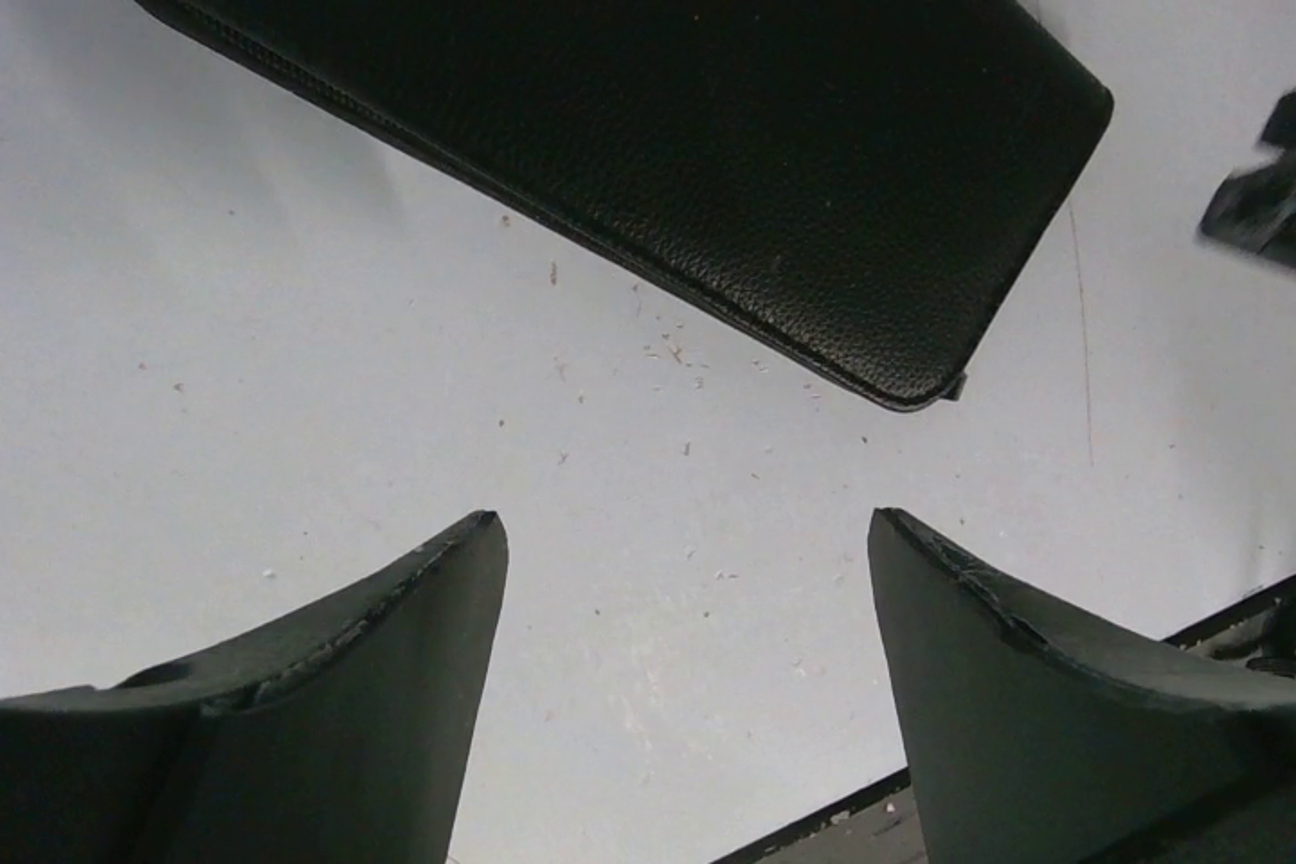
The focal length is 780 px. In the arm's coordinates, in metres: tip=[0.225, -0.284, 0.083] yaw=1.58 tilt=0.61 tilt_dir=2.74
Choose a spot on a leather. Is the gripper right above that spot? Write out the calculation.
Leather: pixel (812, 153)
Going straight down, the gripper lands at: (615, 421)
Gap right in the picture: about 0.046 m
Gap up in the picture: about 0.070 m
Picture right, in the arm's axes = (cos(yaw), sin(yaw)) = (cos(1.58), sin(1.58)) = (-0.009, 1.000)
Picture up, in the arm's axes = (-sin(yaw), cos(yaw)) = (-1.000, -0.009)
Move = gap right * picture right + gap up * picture up = 0.046 * (-0.009, 1.000) + 0.070 * (-1.000, -0.009) = (-0.070, 0.045) m
New position = tip + move = (0.225, -0.284) + (-0.070, 0.045) = (0.155, -0.239) m
Length of the move = sqrt((-0.070)^2 + 0.045^2) = 0.083 m
Lined up (within 0.02 m)? 0.083 >= 0.02, so no
